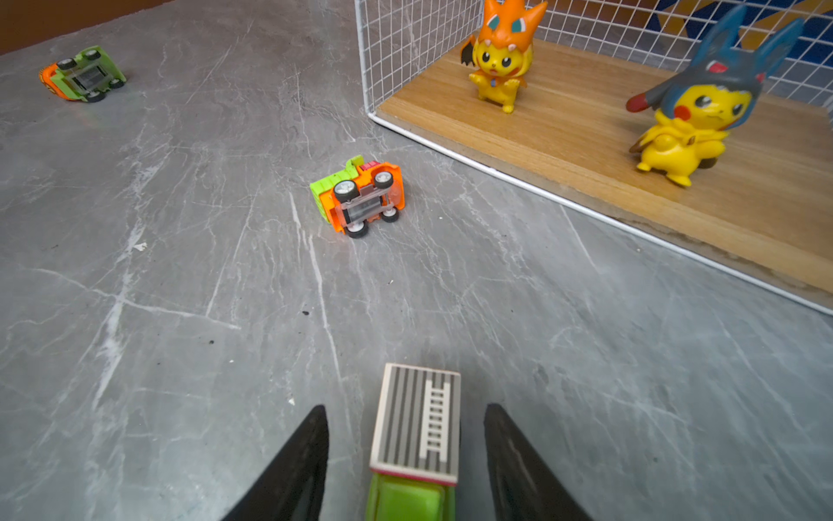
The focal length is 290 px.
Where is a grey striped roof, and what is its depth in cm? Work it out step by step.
Location: (414, 442)
Opposite edges: (377, 417), (459, 429)
Span in pixels = sqrt((459 - 377)^2 + (429 - 417)^2) = 83 px
Physical span: about 2.4 cm
Distance = focal length * physical span / span in pixels = 290 * 2.4 / 83 = 8.4 cm
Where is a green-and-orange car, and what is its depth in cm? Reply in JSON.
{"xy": [83, 74], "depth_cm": 26.0}
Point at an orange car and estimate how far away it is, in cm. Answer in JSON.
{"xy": [358, 199], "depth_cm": 16.4}
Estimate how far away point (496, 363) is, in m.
0.14
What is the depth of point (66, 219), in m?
0.19
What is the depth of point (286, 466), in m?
0.07
